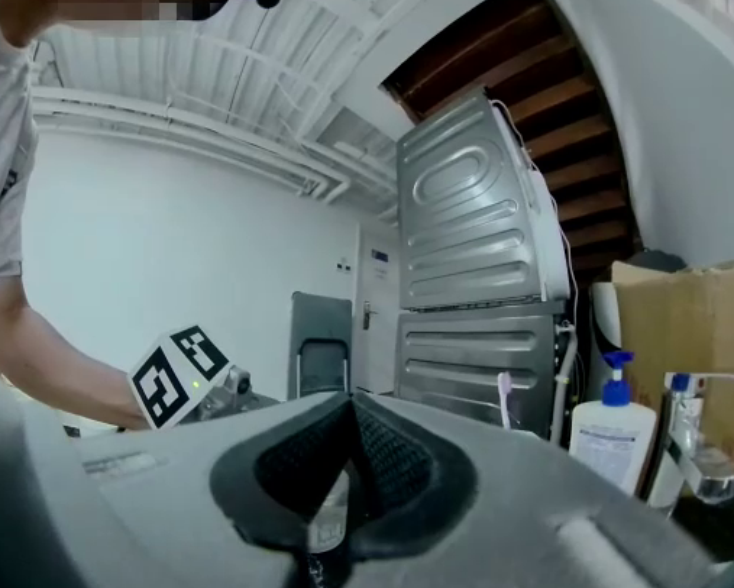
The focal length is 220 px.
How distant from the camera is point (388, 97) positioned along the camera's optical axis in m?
1.238

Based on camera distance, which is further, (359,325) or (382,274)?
(382,274)

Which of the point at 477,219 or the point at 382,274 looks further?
the point at 382,274

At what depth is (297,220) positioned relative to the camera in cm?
219.0

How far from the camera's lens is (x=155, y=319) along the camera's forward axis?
1.255 m

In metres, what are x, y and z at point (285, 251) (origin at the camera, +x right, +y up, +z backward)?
(-0.807, 0.423, -2.058)

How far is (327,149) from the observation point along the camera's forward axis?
1768 millimetres

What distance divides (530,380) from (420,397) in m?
0.350

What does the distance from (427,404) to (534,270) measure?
51.1 cm

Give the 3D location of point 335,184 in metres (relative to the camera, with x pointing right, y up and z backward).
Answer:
(-0.343, 1.205, -2.217)

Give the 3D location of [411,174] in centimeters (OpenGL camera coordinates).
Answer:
(19.7, 50.8, -85.1)

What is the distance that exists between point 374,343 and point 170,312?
6.981 feet

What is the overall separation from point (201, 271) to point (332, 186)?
5.201ft

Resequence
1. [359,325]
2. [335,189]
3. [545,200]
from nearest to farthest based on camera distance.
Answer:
1. [545,200]
2. [335,189]
3. [359,325]

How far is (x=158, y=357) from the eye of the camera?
0.126 metres

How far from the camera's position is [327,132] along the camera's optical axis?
5.811 feet

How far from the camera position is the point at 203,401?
0.473ft

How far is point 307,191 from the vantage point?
2182 mm

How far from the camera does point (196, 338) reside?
171 millimetres

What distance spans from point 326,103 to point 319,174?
855mm

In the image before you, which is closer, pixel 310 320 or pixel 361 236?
pixel 310 320

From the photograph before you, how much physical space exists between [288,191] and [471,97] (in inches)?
79.63

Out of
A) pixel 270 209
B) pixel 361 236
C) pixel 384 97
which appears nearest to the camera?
pixel 384 97
